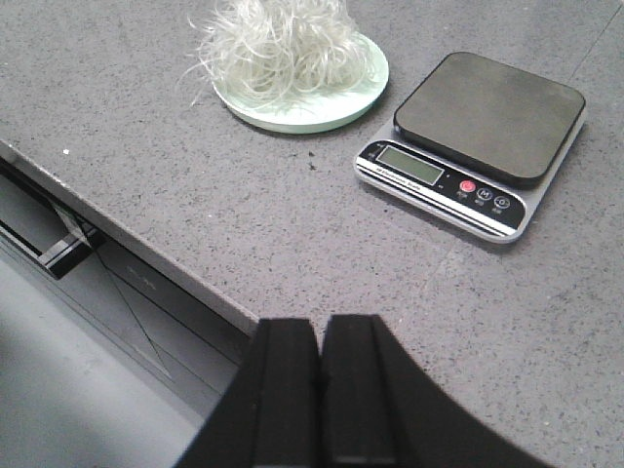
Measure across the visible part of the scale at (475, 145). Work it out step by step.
Physical size ≈ 14.1 cm
Opposite edges: (404, 102), (553, 177)
Size in pixels = √((553 - 404)² + (177 - 102)²) = 167 px
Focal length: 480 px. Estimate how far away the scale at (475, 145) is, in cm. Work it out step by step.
Distance = focal length · physical size / size in pixels = 480 · 14.1 / 167 = 40.5 cm
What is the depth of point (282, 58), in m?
0.446
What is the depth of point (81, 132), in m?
0.469
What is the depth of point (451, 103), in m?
0.437
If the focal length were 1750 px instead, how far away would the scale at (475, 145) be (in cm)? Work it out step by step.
Distance = focal length · physical size / size in pixels = 1750 · 14.1 / 167 = 147.8 cm
